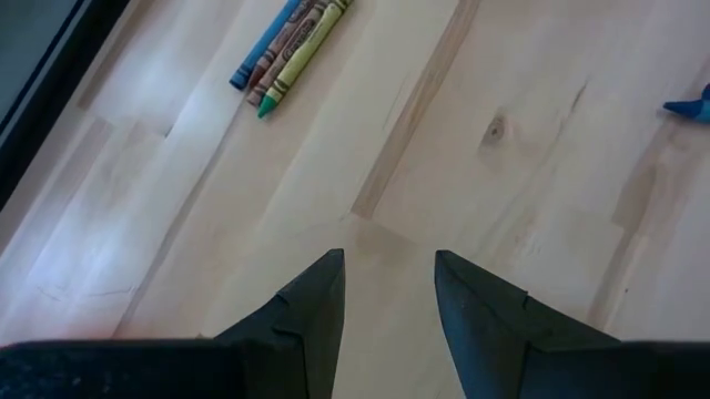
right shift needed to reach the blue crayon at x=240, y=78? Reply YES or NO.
NO

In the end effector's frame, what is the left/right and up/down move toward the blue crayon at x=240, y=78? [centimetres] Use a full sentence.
The sideways and vertical offset from the gripper's axis to the blue crayon at x=240, y=78 is 8.2cm to the left and 5.3cm up.

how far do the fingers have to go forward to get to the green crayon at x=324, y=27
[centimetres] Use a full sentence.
Looking down the gripper's axis, the fingertips are behind the green crayon at x=324, y=27 by 13.5cm.

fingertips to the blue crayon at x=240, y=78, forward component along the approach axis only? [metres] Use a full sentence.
Measured along the approach axis, the fingertips are short of the blue crayon at x=240, y=78 by 0.131m.

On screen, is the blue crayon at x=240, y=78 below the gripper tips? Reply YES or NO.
NO.

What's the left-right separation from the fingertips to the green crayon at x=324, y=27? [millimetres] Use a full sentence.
The left/right displacement of the green crayon at x=324, y=27 relative to the tool tip is 30mm to the left.

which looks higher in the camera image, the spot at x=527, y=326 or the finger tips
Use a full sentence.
In the camera image, the finger tips appear higher than the spot at x=527, y=326.

